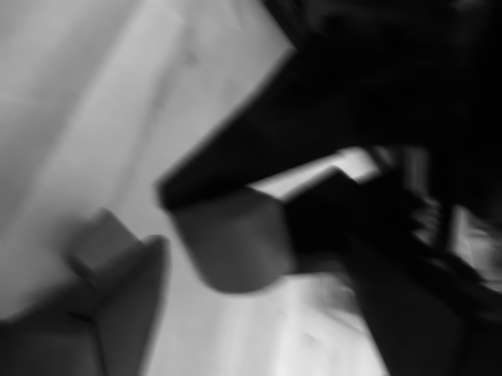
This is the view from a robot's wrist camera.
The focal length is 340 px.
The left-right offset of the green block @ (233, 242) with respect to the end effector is 7 millimetres to the left.
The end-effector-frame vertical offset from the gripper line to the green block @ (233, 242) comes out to 8 millimetres up.
